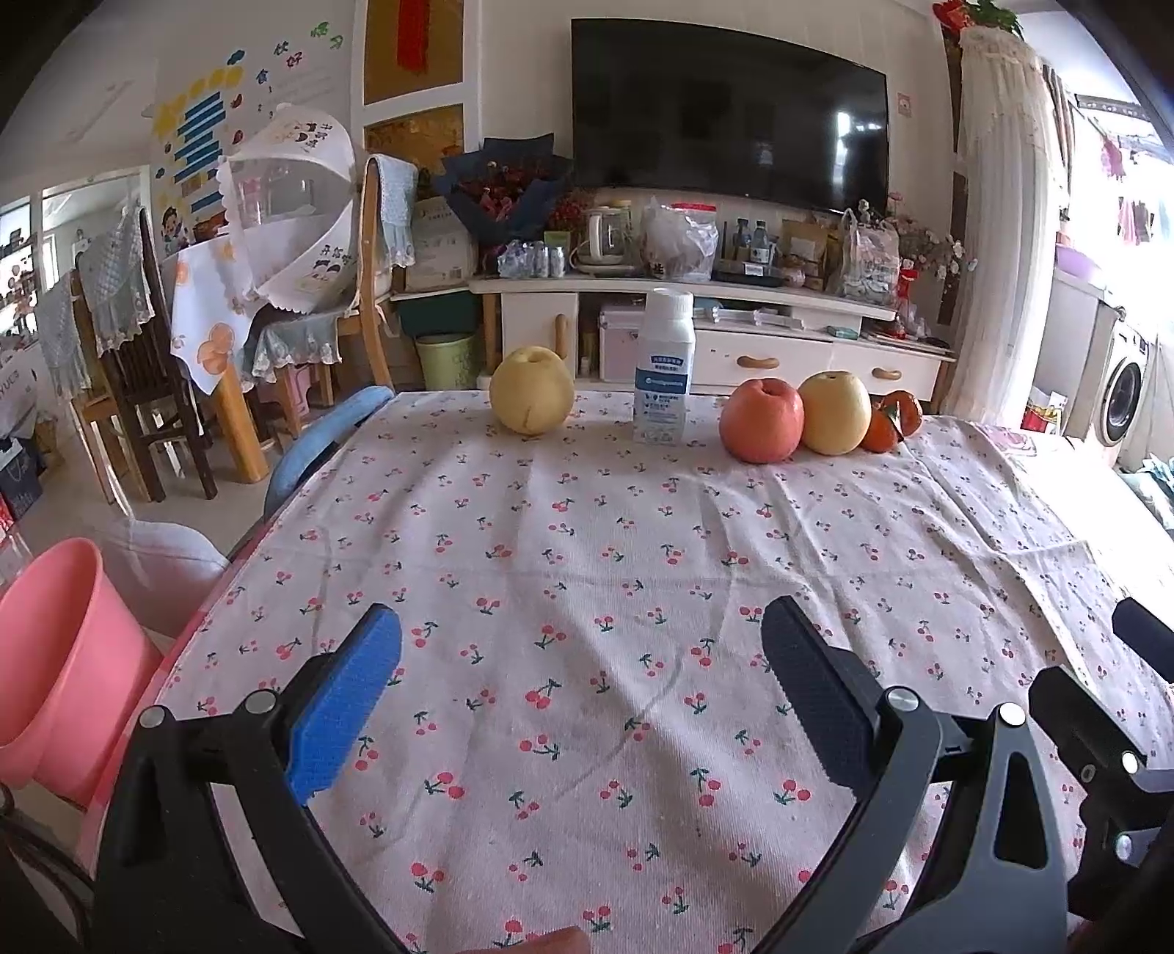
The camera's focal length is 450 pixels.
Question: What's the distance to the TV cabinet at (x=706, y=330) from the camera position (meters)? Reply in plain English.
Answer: The z-distance from the camera to the TV cabinet at (x=706, y=330) is 1.310 meters.

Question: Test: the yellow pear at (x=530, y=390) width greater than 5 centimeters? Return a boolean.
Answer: True

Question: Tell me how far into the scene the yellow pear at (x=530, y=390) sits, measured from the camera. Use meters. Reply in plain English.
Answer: The yellow pear at (x=530, y=390) sits 0.384 meters from the camera.

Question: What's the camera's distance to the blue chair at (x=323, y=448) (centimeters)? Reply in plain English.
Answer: The distance between the lens and the blue chair at (x=323, y=448) is 39.3 centimeters.

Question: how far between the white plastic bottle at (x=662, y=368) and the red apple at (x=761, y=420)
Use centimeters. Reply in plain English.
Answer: distance from the white plastic bottle at (x=662, y=368) to the red apple at (x=761, y=420) is roughly 9.3 centimeters

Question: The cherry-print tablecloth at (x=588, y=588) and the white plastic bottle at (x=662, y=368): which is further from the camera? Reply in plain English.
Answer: In terms of distance to the camera, between the cherry-print tablecloth at (x=588, y=588) and the white plastic bottle at (x=662, y=368) the larger belongs to the white plastic bottle.

